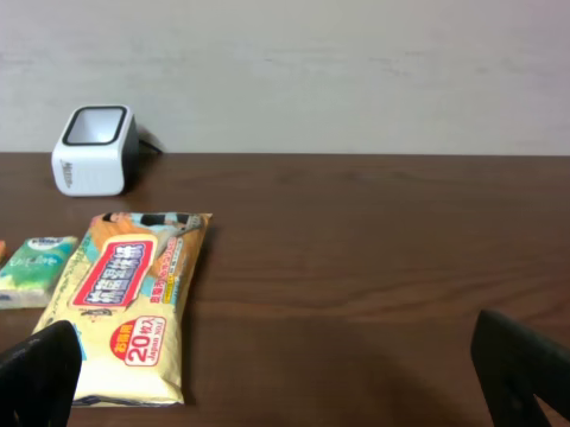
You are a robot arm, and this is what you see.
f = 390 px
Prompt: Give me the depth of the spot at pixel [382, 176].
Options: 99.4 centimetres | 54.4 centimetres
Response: 54.4 centimetres

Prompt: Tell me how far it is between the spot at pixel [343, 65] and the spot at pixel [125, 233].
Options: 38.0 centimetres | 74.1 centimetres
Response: 38.0 centimetres

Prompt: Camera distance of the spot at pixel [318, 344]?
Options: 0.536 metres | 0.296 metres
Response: 0.296 metres

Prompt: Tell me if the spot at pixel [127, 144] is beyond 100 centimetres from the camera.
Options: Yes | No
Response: No

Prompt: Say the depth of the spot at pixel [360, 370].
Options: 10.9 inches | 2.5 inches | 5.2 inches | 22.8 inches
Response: 10.9 inches

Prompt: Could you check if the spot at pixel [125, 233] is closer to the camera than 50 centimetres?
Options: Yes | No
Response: Yes

